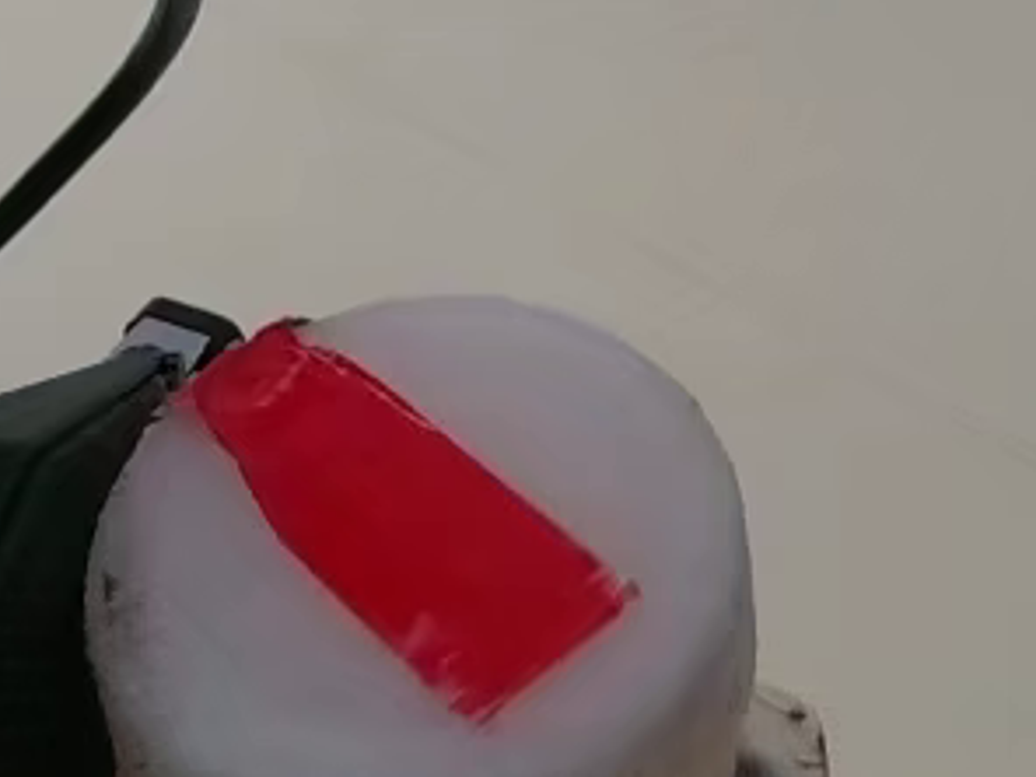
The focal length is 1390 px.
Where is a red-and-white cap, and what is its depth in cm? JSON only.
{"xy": [414, 656], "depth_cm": 7.9}
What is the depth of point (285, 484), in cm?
8.7
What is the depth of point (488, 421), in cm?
9.1
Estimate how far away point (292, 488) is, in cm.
8.7
